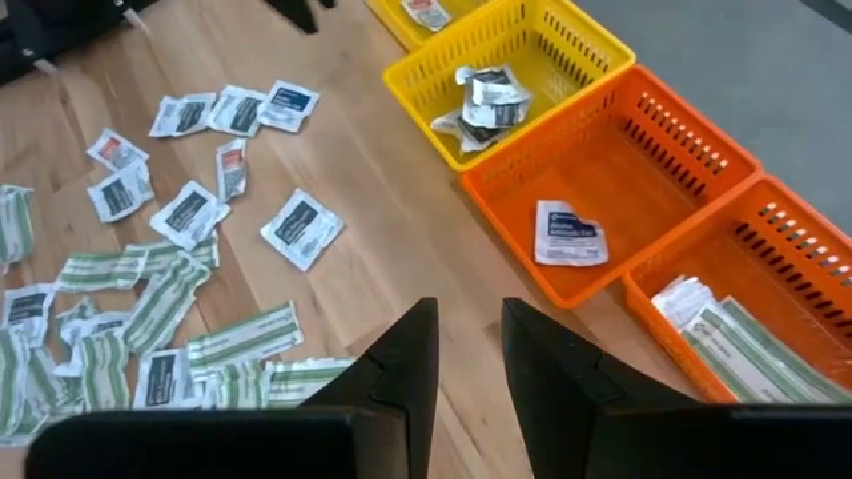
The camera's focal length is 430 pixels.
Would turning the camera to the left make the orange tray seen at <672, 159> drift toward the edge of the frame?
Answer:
yes
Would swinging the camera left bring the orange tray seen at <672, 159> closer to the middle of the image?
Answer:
no
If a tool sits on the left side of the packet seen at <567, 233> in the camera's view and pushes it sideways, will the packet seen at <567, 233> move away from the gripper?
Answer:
yes
